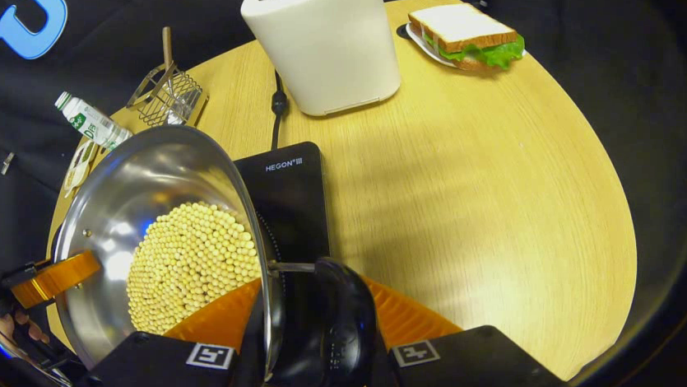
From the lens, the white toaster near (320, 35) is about 193 mm away.
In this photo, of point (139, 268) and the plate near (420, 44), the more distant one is the plate near (420, 44).
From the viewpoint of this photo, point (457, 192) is 226 mm away.
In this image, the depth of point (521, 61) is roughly 260 mm.
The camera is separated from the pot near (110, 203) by 199 mm.
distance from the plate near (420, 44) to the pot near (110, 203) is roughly 449 mm
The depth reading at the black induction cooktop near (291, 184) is 222 mm.
